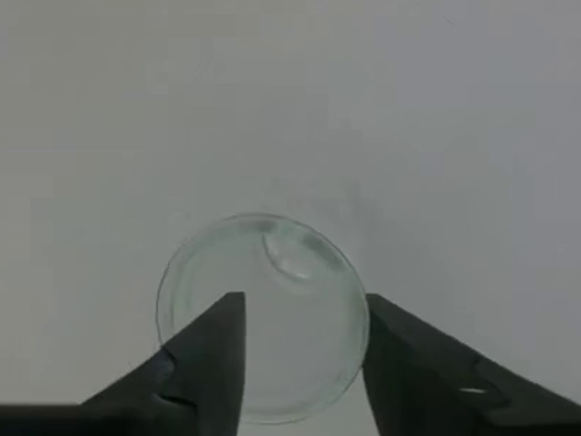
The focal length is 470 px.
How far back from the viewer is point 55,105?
0.246 m

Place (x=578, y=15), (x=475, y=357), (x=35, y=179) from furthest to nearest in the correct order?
1. (x=35, y=179)
2. (x=578, y=15)
3. (x=475, y=357)

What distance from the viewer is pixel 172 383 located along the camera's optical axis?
0.061 meters

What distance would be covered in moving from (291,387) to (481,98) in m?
0.172

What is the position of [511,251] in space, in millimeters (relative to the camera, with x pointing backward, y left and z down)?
(-229, -106, 16)

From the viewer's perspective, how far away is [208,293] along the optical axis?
24.6 cm

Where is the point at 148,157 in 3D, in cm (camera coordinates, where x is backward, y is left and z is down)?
(-24.3, 7.6, -3.2)

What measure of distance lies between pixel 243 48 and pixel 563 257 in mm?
185

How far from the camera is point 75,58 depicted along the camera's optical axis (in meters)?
0.242

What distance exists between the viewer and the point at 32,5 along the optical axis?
24.1 cm

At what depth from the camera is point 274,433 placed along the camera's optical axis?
250 millimetres

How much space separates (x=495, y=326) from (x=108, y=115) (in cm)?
22.7

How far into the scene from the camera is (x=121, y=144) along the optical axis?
0.244 meters

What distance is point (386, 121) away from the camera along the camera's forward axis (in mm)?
229

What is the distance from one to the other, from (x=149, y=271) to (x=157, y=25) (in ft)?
0.425

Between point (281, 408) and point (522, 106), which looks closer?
point (522, 106)

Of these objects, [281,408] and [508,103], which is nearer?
[508,103]

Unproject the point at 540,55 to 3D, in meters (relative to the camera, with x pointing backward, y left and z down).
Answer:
(-0.220, -0.114, -0.074)

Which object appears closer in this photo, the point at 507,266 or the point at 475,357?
the point at 475,357

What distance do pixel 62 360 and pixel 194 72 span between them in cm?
18.1

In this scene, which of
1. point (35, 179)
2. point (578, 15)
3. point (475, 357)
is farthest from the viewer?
point (35, 179)

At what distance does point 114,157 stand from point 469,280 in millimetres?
194

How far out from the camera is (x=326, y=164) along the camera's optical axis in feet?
0.769
